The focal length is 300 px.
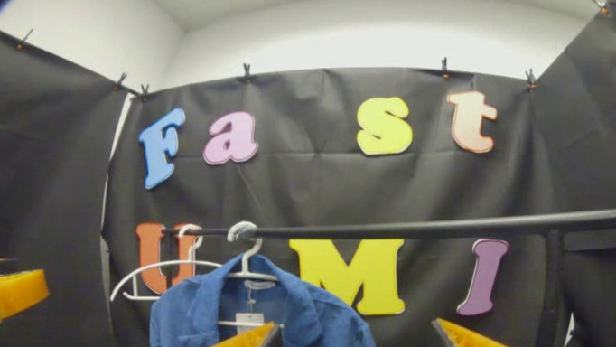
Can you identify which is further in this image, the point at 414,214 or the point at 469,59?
the point at 469,59

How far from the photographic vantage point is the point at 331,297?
395 mm

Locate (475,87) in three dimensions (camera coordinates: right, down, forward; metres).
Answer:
(0.678, -0.442, 1.028)

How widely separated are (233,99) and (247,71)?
15.0 cm

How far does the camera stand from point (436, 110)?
3.241 feet

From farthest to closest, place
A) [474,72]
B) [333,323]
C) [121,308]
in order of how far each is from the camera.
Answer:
[474,72], [121,308], [333,323]

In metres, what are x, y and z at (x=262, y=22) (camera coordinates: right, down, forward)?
(-0.436, -1.463, 2.134)

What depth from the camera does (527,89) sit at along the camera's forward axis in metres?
0.978

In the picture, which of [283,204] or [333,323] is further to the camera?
[283,204]

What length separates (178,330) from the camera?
14.64 inches

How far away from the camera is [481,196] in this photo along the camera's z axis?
0.814m

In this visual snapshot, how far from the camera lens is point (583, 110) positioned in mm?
606

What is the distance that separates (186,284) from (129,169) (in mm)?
932

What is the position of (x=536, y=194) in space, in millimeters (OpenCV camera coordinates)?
(778, 54, 766)

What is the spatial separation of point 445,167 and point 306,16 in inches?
75.71

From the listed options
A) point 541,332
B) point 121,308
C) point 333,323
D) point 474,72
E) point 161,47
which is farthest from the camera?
point 161,47

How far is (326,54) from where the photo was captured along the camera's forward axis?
71.30 inches

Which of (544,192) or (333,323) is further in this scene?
(544,192)

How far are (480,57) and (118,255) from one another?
7.826 feet

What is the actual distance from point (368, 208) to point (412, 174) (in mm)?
197

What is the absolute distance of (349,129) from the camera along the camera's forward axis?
3.293ft

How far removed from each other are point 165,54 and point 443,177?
8.011 feet

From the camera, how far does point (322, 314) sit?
1.274 feet
